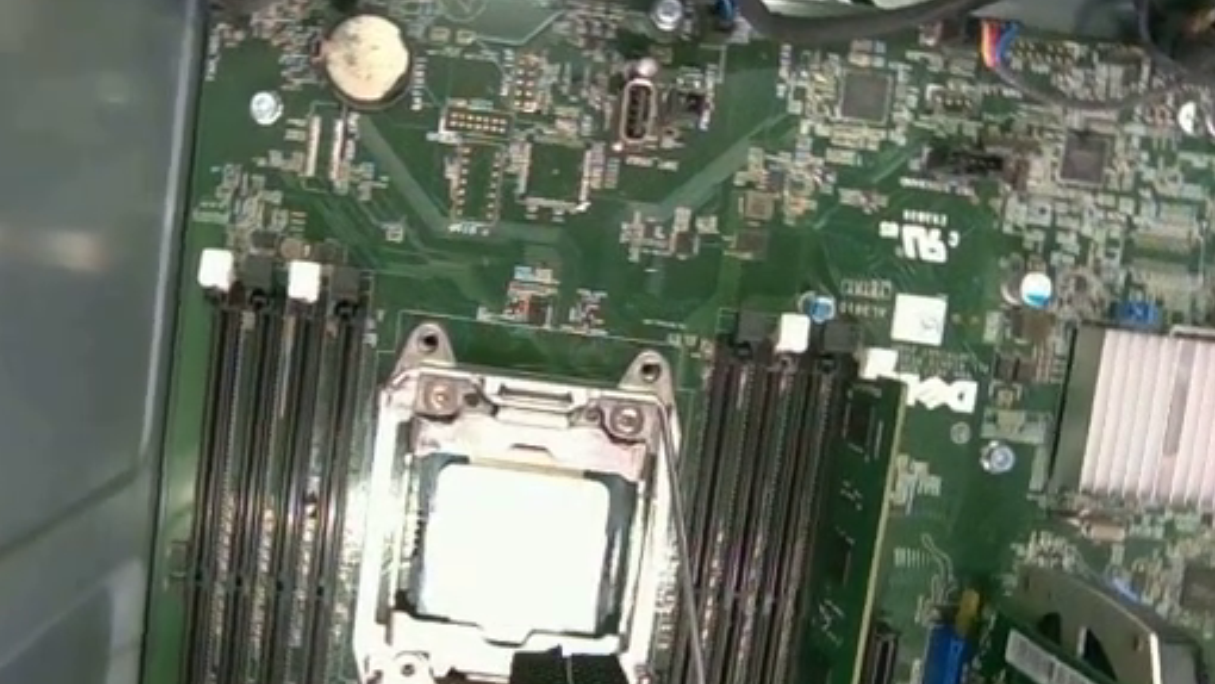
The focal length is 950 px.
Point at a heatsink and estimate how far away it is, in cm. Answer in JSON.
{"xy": [1175, 415], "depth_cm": 23.7}
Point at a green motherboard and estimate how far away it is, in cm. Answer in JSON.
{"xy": [825, 203], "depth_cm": 24.1}
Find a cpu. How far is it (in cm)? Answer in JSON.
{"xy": [515, 549], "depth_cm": 23.8}
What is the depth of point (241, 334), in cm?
23.8
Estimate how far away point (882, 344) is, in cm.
24.4
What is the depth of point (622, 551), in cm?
24.0
